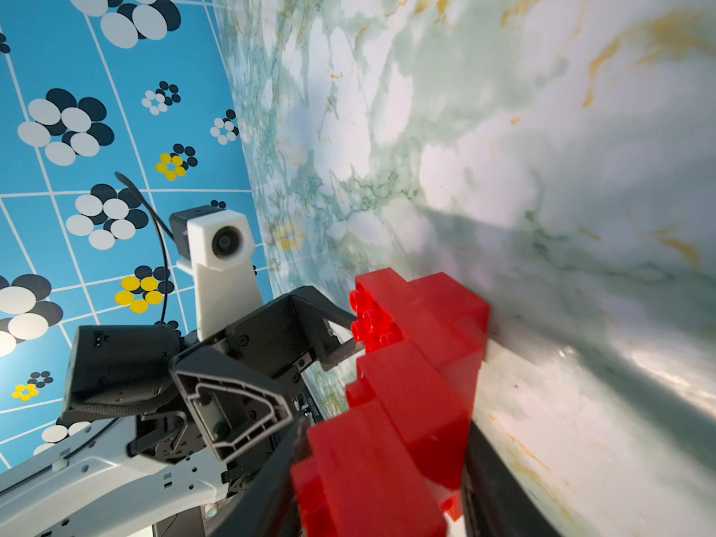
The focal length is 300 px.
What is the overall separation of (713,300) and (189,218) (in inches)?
9.17

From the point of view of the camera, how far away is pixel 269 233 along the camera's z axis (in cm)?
49.9

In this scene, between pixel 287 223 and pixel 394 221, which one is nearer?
pixel 394 221

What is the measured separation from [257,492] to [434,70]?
0.443 ft

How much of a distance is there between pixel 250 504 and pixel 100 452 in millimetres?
329

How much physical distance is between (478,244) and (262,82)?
12.42 inches

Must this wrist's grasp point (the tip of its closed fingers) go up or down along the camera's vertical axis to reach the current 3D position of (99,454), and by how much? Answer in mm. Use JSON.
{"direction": "down", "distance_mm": 108}

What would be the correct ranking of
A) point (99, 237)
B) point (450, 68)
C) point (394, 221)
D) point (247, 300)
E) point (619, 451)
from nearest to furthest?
point (619, 451)
point (450, 68)
point (394, 221)
point (247, 300)
point (99, 237)

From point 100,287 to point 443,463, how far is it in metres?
0.742

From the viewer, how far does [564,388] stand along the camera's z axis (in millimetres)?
95

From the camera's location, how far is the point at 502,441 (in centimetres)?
12.6

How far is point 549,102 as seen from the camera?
0.259 ft

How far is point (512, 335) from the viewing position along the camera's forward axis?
10.8cm

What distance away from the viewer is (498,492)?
0.219 feet

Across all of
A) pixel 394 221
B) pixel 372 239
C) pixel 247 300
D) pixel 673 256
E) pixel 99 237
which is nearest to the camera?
pixel 673 256

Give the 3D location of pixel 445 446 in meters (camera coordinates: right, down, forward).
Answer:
(0.022, 0.041, 0.073)

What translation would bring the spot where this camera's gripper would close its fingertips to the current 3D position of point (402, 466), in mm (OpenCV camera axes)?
(3, -10, -32)

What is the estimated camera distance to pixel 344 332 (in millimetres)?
231

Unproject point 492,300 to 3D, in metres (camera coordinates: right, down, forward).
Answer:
(0.052, 0.011, 0.113)

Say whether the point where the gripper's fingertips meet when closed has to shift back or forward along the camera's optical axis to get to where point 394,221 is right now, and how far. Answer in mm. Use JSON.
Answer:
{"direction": "forward", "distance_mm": 64}

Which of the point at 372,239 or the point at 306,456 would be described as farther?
the point at 372,239

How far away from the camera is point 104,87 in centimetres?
53.7

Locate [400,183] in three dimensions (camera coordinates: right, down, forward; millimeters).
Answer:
(22, -39, 147)

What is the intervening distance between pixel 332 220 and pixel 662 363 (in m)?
0.199

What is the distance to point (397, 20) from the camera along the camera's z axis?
0.124 meters

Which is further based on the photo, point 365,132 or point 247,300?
point 247,300

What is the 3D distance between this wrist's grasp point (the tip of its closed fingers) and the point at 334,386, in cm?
28.4
